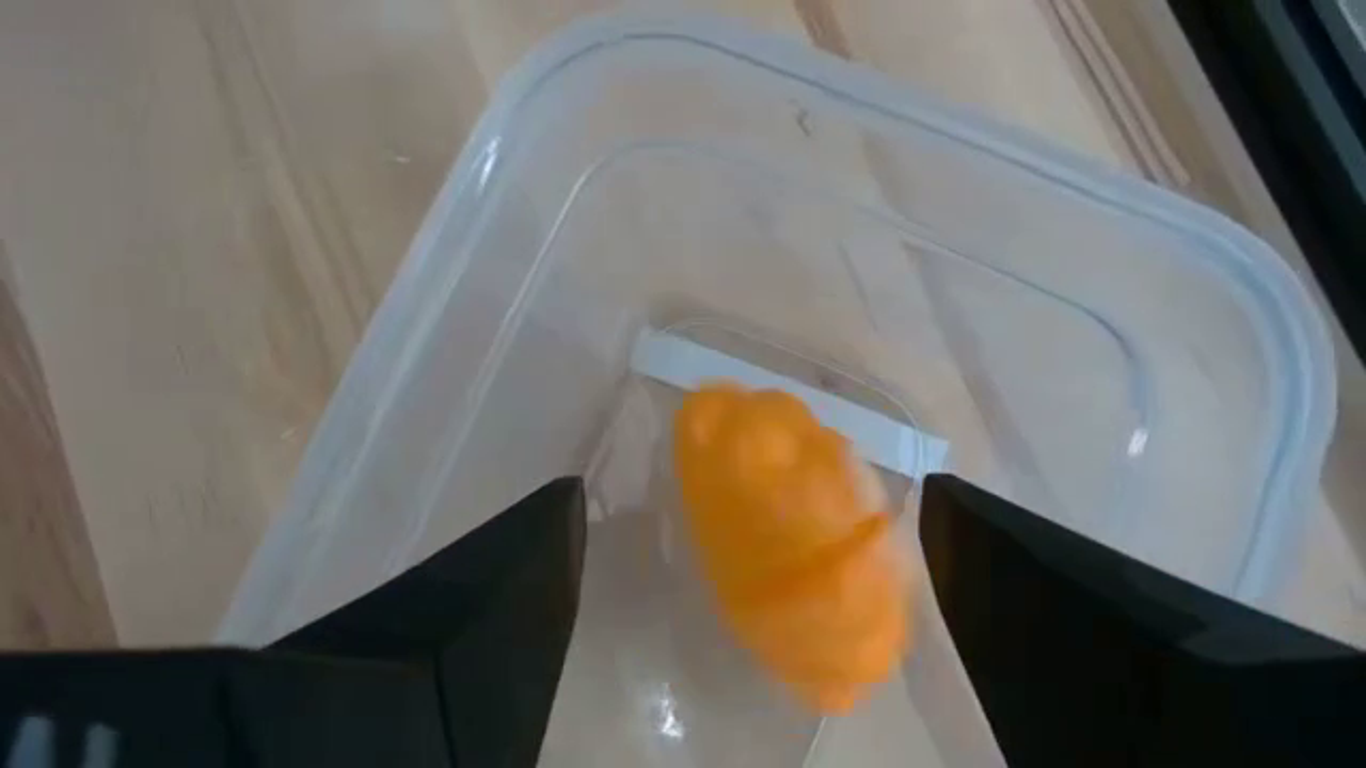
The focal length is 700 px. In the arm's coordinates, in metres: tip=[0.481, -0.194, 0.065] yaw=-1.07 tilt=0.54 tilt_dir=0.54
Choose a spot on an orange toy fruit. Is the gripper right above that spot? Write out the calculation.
Orange toy fruit: at (784, 502)
Spot straight below the gripper: (752, 504)
Offset right in the image ≈ 0.006 m
Offset up in the image ≈ 0.001 m
Image right, in the arm's axes = (cos(yaw), sin(yaw)) = (cos(-1.07), sin(-1.07)) = (0.480, -0.877)
Image up, in the arm's axes = (-sin(yaw), cos(yaw)) = (0.877, 0.480)
Move = offset right × image right + offset up × image up = 0.006 × (0.480, -0.877) + 0.001 × (0.877, 0.480) = (0.004, -0.005) m
Target = tip + move = (0.481, -0.194) + (0.004, -0.005) = (0.485, -0.199) m
Distance to move = √(0.004² + (-0.005)²) = 0.006 m
Lined up (within 0.02 m)? 0.006 < 0.02, so yes
